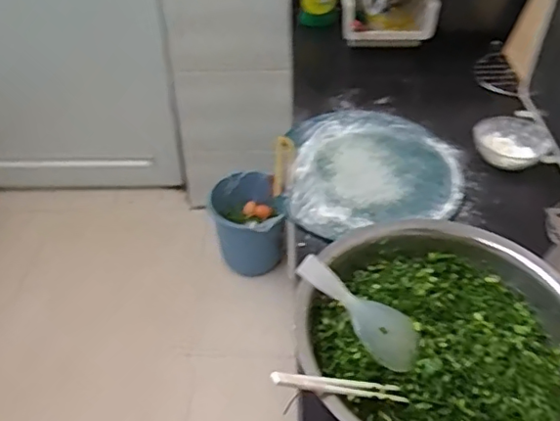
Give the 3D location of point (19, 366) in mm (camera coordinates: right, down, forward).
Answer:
(-785, 469, 1649)

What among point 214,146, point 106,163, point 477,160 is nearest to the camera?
point 477,160

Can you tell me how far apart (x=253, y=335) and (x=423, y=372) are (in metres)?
1.055

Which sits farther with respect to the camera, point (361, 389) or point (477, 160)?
point (477, 160)

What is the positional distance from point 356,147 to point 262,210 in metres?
0.818

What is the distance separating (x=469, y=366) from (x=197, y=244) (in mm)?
1427

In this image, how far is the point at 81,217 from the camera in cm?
207.4

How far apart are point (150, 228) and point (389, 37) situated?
1138 millimetres

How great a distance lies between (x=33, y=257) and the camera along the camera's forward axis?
1.939 metres

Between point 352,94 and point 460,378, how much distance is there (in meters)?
0.734

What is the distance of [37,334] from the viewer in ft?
5.757

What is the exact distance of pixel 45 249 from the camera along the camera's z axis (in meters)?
1.972

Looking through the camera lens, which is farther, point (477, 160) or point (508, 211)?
point (477, 160)

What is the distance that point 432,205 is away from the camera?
3.201 ft

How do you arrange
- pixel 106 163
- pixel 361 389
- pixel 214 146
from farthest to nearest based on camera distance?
1. pixel 106 163
2. pixel 214 146
3. pixel 361 389

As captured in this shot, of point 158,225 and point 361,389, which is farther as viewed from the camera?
point 158,225

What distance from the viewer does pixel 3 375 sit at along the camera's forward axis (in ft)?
5.311

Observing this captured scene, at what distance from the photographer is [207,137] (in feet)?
6.289

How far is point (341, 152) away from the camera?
42.05 inches

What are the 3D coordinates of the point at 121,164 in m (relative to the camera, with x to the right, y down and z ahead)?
(-0.615, -0.176, 2.144)

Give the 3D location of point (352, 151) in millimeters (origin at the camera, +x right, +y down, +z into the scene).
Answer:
(135, -112, 1075)

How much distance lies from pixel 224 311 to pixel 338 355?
44.04 inches

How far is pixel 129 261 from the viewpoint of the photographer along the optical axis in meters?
1.987
